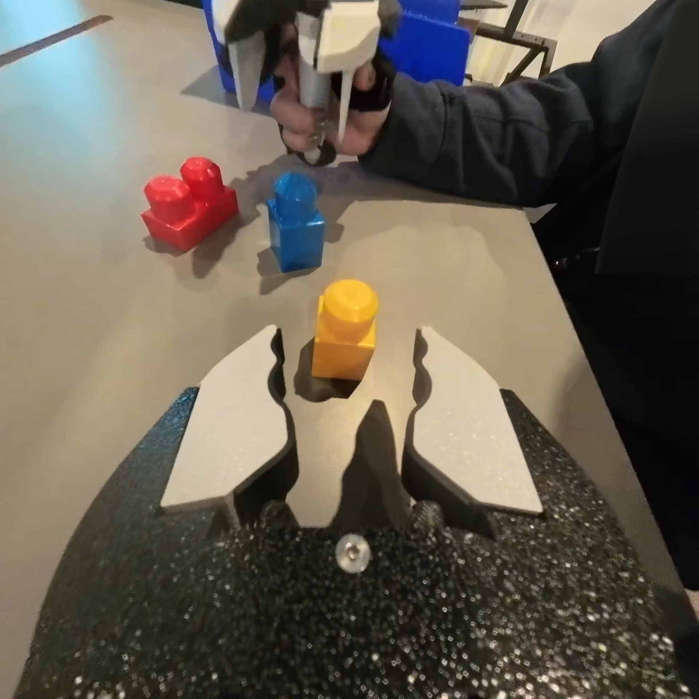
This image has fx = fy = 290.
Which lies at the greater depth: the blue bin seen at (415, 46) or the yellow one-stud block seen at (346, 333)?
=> blue bin
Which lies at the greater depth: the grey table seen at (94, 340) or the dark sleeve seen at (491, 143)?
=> dark sleeve
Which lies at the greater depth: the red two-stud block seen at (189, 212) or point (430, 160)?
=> point (430, 160)
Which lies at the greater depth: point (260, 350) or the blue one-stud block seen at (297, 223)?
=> blue one-stud block seen at (297, 223)
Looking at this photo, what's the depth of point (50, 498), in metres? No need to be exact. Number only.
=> 0.13
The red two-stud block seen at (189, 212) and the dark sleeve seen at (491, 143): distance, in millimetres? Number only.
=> 281
